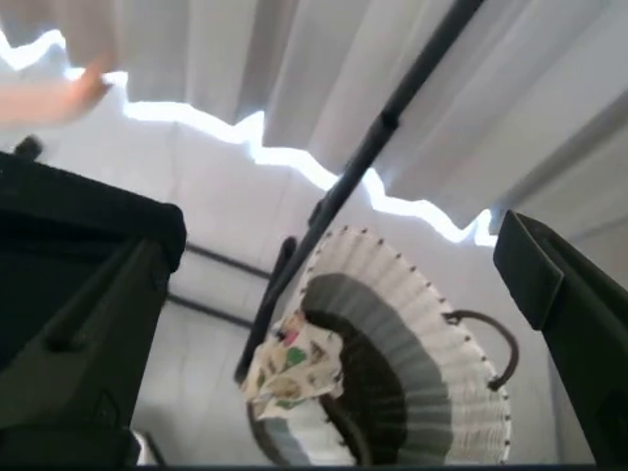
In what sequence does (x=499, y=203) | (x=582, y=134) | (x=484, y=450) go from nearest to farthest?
1. (x=484, y=450)
2. (x=582, y=134)
3. (x=499, y=203)

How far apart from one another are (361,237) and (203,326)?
1.592 feet

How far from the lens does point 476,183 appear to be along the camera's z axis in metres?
1.061

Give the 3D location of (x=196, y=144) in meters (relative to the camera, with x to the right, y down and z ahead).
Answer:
(-0.334, -0.258, 1.200)

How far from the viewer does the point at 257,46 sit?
0.928 metres

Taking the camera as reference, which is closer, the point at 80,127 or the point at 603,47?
the point at 603,47

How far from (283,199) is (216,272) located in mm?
289

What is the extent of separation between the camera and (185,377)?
0.974 m

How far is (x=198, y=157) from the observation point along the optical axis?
1.197 metres

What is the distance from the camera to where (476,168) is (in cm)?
101.8

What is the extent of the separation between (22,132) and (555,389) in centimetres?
166.2

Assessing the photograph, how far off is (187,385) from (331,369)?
1.713ft

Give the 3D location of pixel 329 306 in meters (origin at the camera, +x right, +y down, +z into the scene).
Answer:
(0.033, 0.163, 0.969)

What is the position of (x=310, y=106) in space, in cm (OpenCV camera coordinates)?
(-0.9, -31.0, 102.1)

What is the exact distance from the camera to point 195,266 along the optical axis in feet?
3.559

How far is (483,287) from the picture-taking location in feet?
4.368

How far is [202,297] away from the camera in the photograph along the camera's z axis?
1.060 metres

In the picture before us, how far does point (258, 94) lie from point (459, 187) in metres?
0.556

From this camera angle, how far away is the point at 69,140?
1109 mm

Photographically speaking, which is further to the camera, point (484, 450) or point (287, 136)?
point (287, 136)

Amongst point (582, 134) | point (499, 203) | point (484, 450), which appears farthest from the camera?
point (499, 203)

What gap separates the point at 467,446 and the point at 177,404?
61.5 cm

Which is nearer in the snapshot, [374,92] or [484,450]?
[484,450]
